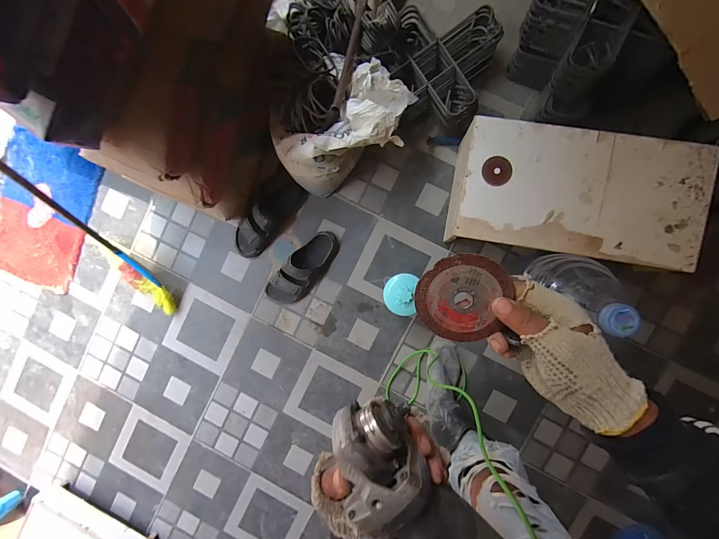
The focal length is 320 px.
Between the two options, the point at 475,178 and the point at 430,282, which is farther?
the point at 475,178

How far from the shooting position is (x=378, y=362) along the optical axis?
43.59 inches

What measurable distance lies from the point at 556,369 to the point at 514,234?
0.662 meters

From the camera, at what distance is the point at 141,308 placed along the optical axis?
1211 millimetres

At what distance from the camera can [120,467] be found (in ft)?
4.168

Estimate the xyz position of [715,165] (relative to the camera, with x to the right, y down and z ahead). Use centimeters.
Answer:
(86.9, -25.5, 78.3)

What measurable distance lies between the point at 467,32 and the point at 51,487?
7.088 feet

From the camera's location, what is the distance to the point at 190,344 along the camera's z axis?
1187 millimetres

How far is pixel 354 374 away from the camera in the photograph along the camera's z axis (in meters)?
1.121

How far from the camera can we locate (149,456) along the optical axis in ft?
4.061

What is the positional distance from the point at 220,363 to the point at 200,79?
0.915m

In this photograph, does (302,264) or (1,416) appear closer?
(302,264)

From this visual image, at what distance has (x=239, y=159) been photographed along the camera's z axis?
3.010 feet

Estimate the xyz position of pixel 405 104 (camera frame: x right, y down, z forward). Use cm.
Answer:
(12.1, -43.2, 83.8)

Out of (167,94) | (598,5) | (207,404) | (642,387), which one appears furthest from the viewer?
(207,404)

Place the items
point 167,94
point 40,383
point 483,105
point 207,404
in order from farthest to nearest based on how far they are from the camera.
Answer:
point 40,383, point 207,404, point 483,105, point 167,94

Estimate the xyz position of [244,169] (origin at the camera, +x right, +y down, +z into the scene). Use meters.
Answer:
(-0.343, -0.297, 0.957)

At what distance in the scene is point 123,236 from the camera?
1.222m

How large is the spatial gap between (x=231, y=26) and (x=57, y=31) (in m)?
0.336

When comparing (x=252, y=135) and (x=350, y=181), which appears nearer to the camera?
(x=252, y=135)

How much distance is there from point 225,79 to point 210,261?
24.75 inches

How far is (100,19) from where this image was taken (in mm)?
518

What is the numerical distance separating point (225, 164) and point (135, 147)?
221 millimetres
